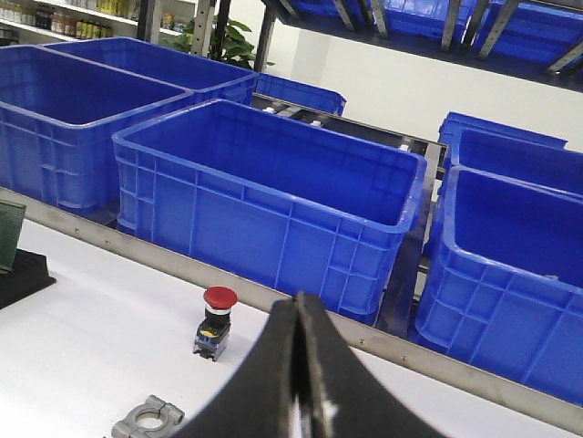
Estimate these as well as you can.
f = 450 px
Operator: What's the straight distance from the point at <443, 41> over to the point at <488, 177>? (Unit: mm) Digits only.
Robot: 1469
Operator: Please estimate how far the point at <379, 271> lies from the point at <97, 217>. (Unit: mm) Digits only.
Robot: 445
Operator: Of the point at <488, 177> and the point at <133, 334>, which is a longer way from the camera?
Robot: point at <488, 177>
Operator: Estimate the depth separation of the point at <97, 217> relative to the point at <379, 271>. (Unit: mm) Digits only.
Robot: 142
